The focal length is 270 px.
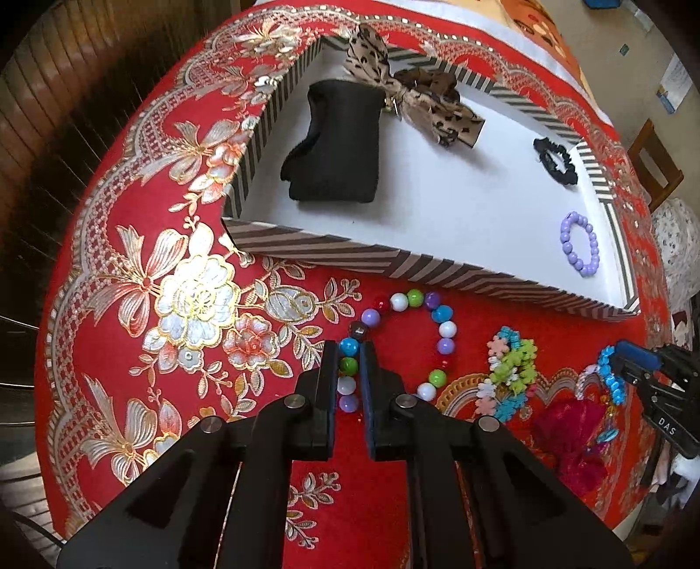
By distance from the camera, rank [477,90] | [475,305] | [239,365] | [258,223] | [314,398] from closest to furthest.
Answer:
[314,398] → [258,223] → [239,365] → [475,305] → [477,90]

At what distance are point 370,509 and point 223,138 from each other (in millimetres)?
260

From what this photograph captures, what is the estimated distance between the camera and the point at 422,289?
147 millimetres

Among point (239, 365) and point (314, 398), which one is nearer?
point (314, 398)

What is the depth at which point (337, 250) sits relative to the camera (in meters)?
0.116

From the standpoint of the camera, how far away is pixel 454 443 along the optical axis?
6.3 centimetres

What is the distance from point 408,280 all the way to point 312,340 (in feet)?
0.201

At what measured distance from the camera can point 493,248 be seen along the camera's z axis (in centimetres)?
16.1

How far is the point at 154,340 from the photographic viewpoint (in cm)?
12.1

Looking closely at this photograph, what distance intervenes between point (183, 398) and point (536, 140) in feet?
1.201

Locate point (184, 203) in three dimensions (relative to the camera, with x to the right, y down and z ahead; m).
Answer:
(-0.104, -0.054, 0.146)

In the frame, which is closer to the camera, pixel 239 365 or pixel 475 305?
pixel 239 365

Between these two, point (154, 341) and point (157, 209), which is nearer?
point (154, 341)

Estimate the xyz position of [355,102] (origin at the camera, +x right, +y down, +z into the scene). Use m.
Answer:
(0.006, -0.116, 0.141)

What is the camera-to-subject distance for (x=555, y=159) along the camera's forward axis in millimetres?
214

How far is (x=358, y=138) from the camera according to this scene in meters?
0.134

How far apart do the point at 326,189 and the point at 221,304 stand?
0.268 feet

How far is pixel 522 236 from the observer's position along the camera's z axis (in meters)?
0.168

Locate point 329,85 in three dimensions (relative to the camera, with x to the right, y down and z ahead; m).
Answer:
(-0.011, -0.137, 0.146)

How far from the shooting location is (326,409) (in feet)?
0.251

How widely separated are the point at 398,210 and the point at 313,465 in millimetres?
152

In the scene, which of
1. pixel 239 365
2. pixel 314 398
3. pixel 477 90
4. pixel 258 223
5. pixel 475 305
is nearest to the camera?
pixel 314 398

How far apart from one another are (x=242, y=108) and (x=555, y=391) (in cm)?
32.8
